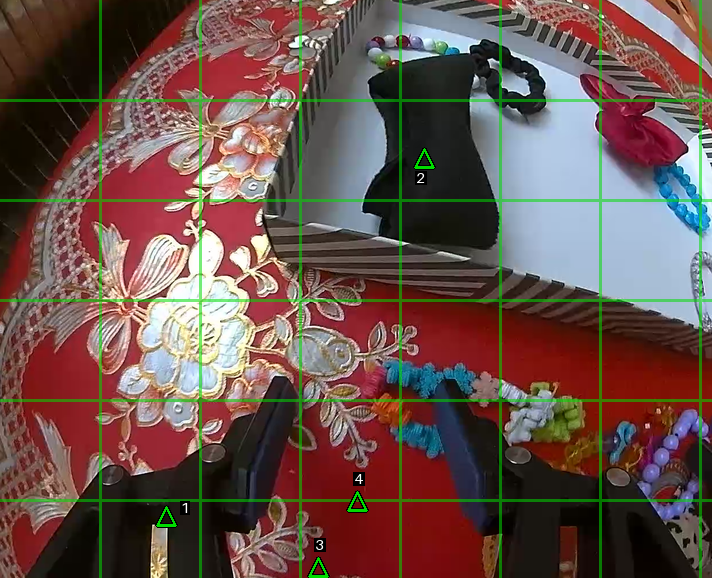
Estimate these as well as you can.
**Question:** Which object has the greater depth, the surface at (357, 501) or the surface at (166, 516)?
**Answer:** The surface at (357, 501).

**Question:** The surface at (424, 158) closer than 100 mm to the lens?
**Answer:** Nope.

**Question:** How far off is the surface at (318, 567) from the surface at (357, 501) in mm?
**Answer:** 33 mm.

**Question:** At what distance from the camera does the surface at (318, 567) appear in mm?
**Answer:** 104 mm.

